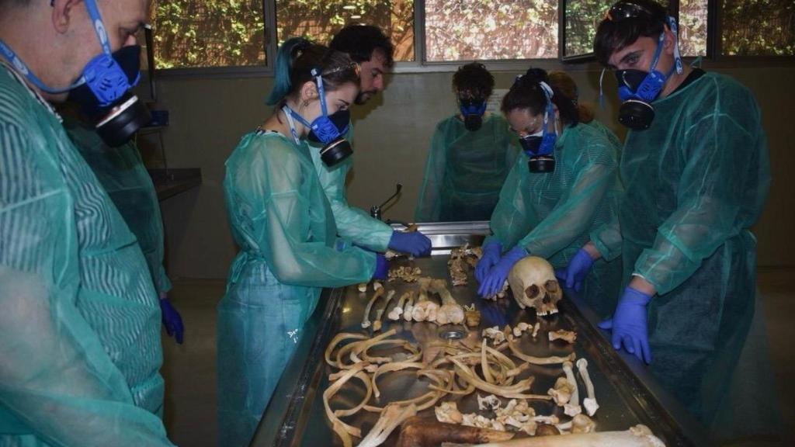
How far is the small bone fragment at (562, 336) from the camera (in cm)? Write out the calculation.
Edge pixels: (547, 334), (576, 337)
True span ≈ 8.6 cm
Span in pixels = √((576 − 547)² + (337 − 334)²) = 29 px
Focal length ≈ 660 px
Distance from the camera = focal length × true span ÷ span in pixels = 660 × 8.6 ÷ 29 = 195.7 cm
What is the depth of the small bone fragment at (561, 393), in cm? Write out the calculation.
Edge pixels: (567, 379), (551, 399)
True span ≈ 5.8 cm
Span in pixels = √((567 − 551)² + (399 − 379)²) = 26 px
Distance from the camera = focal length × true span ÷ span in pixels = 660 × 5.8 ÷ 26 = 147.2 cm
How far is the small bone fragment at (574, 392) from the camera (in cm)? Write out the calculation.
Edge pixels: (566, 361), (573, 416)
True span ≈ 12.8 cm
Span in pixels = √((573 − 566)² + (416 − 361)²) = 55 px
Distance from the camera = focal length × true span ÷ span in pixels = 660 × 12.8 ÷ 55 = 153.6 cm
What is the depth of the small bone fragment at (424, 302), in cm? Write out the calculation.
Edge pixels: (429, 278), (420, 321)
True span ≈ 15.0 cm
Span in pixels = √((429 − 420)² + (321 − 278)²) = 44 px
Distance from the camera = focal length × true span ÷ span in pixels = 660 × 15.0 ÷ 44 = 225.0 cm
